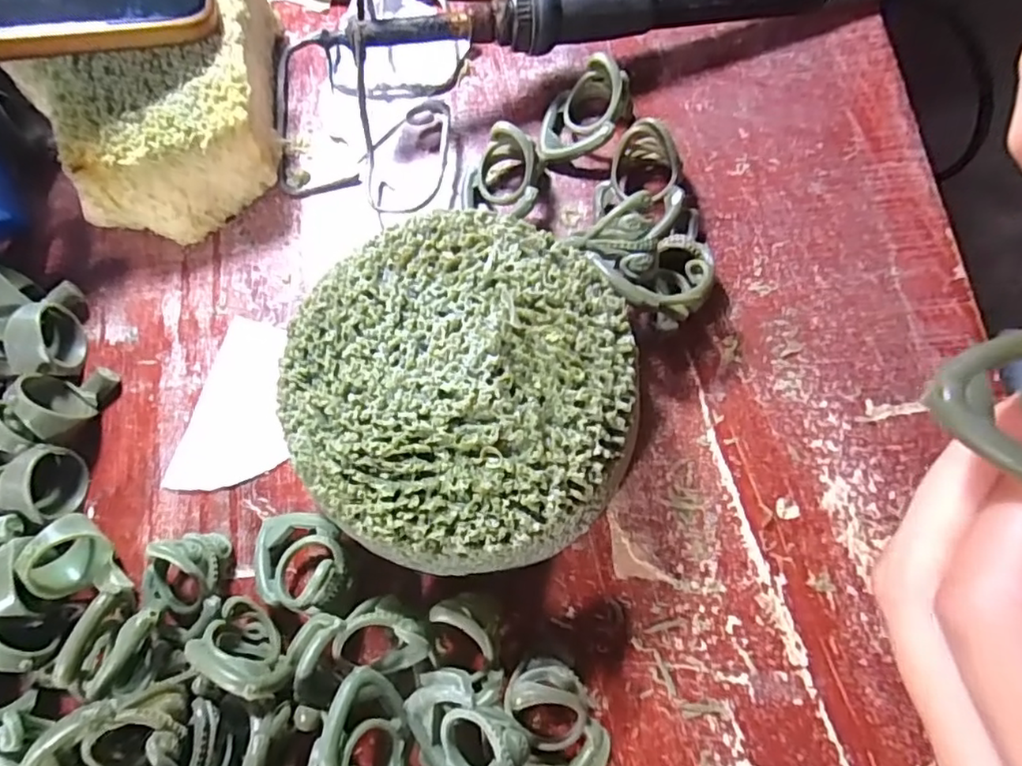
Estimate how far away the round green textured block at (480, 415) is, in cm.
17.8
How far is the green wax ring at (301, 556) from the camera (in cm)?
18.9
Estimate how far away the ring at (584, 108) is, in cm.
21.7
